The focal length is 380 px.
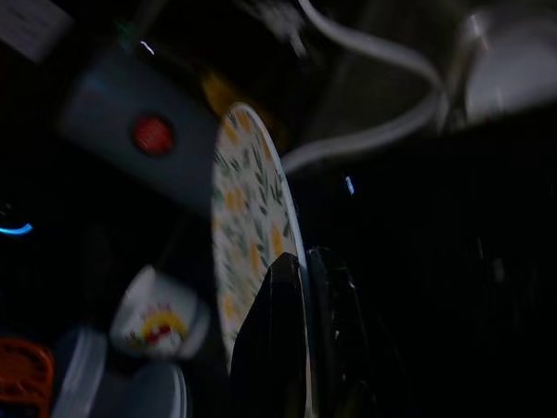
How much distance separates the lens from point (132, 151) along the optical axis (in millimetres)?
404

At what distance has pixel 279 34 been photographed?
60.8 cm

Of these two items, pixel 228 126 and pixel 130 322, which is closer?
pixel 228 126

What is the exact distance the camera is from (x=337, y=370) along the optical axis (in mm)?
67

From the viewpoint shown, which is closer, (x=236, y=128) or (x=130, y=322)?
(x=236, y=128)

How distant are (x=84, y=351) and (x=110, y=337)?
2.76 inches

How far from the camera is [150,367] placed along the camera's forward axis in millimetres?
425

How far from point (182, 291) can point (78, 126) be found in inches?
7.99

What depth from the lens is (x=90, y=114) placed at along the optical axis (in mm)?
379

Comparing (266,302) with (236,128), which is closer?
(266,302)

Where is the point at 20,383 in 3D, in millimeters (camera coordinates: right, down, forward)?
(-184, 124, 267)

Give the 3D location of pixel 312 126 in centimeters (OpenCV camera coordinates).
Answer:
(4.9, -11.8, 53.7)

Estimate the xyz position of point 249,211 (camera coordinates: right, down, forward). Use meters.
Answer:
(-0.015, 0.001, 0.198)

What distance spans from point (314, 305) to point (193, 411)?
0.324m

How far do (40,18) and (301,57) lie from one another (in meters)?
0.371

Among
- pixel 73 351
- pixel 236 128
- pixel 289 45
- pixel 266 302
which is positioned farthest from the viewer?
pixel 289 45

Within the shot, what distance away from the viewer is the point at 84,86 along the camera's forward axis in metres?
0.369

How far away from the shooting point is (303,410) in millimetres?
64

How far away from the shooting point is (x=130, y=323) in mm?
369

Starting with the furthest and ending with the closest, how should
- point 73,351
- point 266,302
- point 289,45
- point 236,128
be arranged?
point 289,45 → point 73,351 → point 236,128 → point 266,302

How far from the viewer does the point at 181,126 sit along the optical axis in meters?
0.419

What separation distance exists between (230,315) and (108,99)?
272 millimetres

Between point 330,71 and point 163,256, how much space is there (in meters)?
0.362
